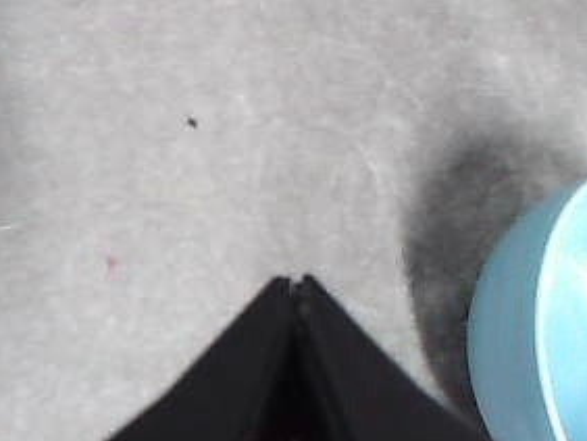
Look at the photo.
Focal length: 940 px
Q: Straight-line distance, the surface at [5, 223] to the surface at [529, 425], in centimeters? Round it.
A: 16 cm.
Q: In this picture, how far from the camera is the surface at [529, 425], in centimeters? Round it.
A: 28 cm.
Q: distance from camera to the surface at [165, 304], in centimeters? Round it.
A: 27 cm.
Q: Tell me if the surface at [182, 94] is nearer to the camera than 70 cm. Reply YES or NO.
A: YES.
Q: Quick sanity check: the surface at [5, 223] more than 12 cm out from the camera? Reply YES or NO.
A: YES.
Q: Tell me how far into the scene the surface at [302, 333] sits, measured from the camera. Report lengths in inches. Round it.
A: 4 in.
